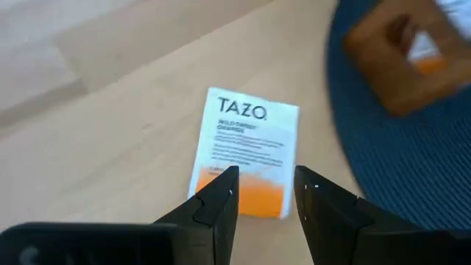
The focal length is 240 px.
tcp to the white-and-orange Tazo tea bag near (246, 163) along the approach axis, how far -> 5 centimeters.
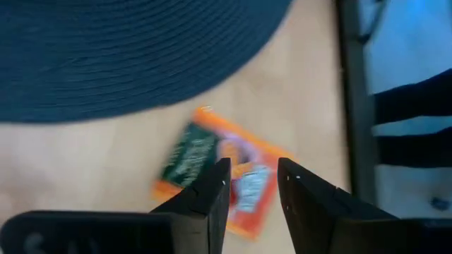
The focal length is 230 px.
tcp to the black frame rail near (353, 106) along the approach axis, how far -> 9 centimeters.
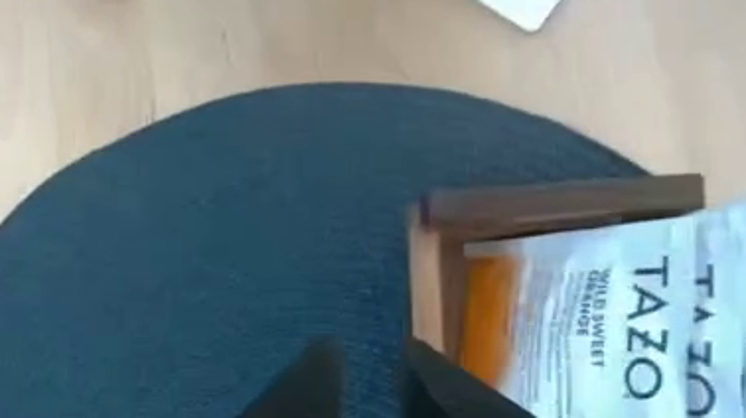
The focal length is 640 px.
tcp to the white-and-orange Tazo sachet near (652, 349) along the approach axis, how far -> 4 centimeters.
